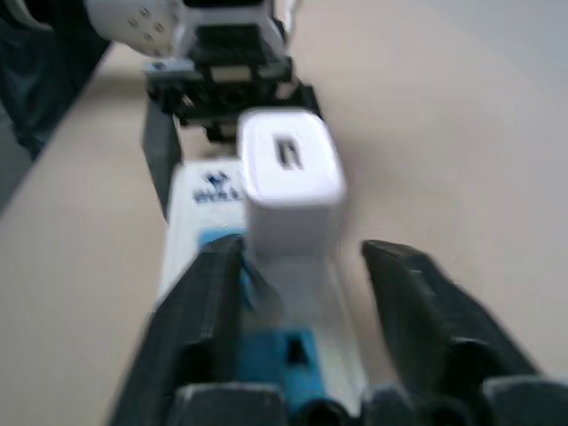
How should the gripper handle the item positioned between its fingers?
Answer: It should align both fingers with the sides of the item and close them gently.
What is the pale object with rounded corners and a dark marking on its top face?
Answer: It appears to be a white block or cap-like piece bearing a dark letter-like mark.
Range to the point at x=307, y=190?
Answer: 8.8cm
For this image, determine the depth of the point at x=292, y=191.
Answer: 8.7cm
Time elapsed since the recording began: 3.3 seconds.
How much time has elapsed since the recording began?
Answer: The elapsed time since the recording began is 3.3 seconds.
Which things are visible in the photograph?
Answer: Gripper fingers, white block, white-and-blue item, robotic equipment, tabletop
